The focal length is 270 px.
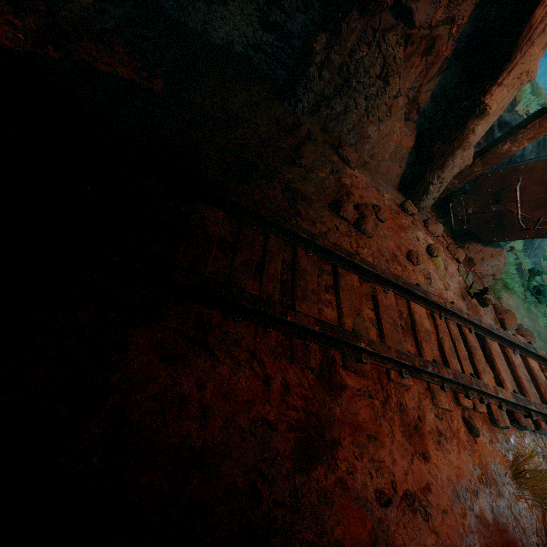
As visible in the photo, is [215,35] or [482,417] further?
[215,35]

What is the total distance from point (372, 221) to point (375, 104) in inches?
55.2

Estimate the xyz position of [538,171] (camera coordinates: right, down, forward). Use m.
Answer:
(3.33, -1.29, 3.45)

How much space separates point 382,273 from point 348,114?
1937 mm

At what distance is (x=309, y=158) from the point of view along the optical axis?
2.67 meters

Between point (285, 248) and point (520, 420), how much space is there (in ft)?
8.47

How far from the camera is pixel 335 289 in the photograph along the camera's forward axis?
206 centimetres

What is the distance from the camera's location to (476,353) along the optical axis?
8.55 feet

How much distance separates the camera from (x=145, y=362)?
118cm

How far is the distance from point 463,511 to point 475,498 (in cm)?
17

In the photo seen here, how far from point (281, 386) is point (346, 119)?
297cm

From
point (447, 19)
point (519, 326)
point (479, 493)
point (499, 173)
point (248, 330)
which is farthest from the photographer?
point (519, 326)

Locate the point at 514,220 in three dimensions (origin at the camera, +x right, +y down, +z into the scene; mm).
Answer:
(3293, -729, 3730)

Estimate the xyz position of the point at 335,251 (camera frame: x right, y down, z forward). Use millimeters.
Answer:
(475, -167, 2096)

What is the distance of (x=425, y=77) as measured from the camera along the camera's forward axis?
2.82 meters

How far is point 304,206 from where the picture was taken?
236cm

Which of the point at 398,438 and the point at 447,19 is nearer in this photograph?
the point at 398,438

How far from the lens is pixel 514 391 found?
2580 mm

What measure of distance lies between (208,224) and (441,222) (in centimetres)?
403

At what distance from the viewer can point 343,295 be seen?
2025mm

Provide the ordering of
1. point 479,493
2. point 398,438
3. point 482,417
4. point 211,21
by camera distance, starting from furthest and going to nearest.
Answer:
point 211,21, point 482,417, point 479,493, point 398,438

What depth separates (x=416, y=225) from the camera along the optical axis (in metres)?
3.28

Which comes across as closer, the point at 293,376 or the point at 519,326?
the point at 293,376
